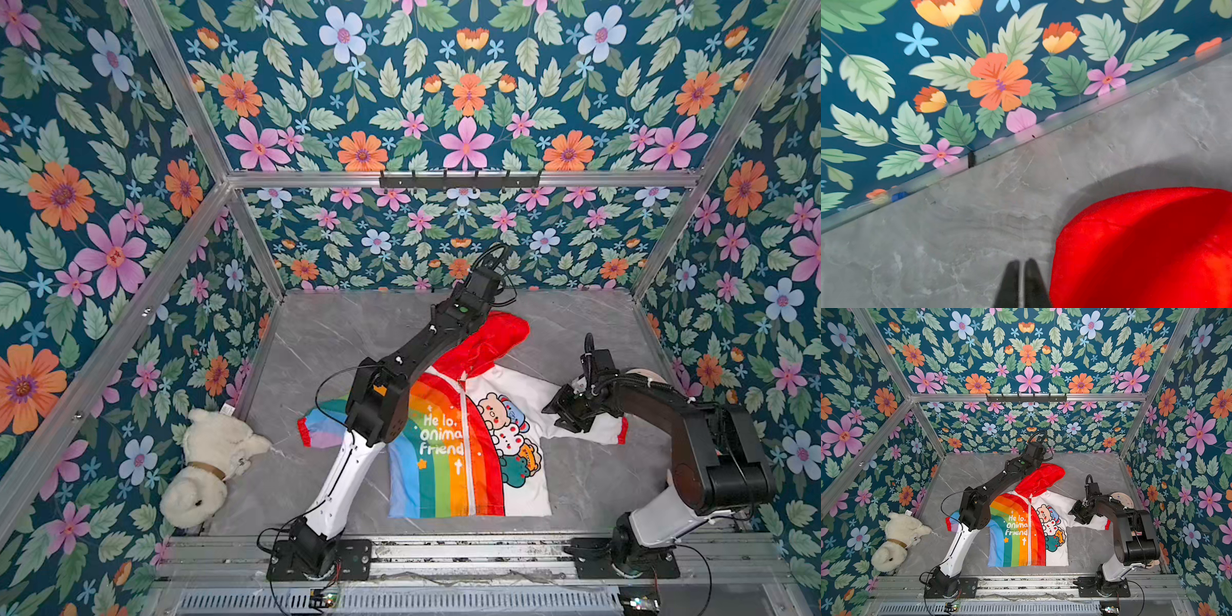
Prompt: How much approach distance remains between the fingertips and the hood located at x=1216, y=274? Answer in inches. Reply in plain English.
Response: Something like 1.5 inches.

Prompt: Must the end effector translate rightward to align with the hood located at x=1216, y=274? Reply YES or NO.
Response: YES

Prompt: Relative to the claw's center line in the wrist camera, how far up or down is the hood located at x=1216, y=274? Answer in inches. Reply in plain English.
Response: Roughly 2.1 inches down.

